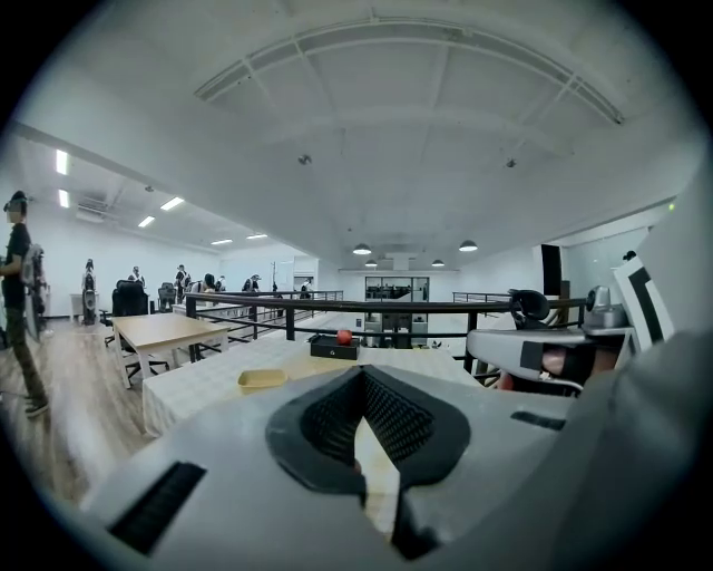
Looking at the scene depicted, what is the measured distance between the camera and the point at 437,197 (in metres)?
3.832

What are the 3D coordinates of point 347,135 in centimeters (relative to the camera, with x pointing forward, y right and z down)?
(237.7, -20.6, -257.5)

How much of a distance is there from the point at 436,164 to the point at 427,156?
285 mm

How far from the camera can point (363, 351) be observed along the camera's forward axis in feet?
3.022

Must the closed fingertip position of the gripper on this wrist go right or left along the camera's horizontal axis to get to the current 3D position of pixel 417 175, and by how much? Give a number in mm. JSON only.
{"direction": "right", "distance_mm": 1277}

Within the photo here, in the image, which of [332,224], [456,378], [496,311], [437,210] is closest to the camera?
[456,378]

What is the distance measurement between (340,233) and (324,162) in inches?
121.27

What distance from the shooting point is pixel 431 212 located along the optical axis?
4.423 metres

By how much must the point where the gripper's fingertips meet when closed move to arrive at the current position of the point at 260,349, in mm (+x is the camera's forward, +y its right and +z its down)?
(735, -570, 326)

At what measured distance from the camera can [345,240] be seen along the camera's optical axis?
20.485 ft

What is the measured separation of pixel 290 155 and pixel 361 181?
1.628 m

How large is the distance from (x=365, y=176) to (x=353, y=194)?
2.172 feet

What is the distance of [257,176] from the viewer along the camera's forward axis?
2.383 m

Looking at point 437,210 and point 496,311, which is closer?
point 496,311

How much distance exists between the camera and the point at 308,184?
3540mm

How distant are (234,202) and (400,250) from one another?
5793 mm

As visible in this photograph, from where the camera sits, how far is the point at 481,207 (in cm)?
379.7

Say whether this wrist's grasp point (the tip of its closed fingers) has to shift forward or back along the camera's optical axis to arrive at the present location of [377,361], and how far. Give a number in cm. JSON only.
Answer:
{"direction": "forward", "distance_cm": 67.9}

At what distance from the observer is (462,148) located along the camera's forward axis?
2.344 m

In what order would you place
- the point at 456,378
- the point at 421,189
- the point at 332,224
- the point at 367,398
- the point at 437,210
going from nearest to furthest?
1. the point at 367,398
2. the point at 456,378
3. the point at 421,189
4. the point at 437,210
5. the point at 332,224

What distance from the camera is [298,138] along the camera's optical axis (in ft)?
7.669

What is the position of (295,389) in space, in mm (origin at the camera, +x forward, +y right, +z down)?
(75, -32, 55)

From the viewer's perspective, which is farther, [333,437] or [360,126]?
[360,126]

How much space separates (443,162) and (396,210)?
190.6 cm

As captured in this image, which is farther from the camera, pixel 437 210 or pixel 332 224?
pixel 332 224

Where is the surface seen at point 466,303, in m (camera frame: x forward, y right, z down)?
(1.125, 0.798, 0.154)

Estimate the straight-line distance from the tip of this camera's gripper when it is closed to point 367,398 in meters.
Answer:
0.025
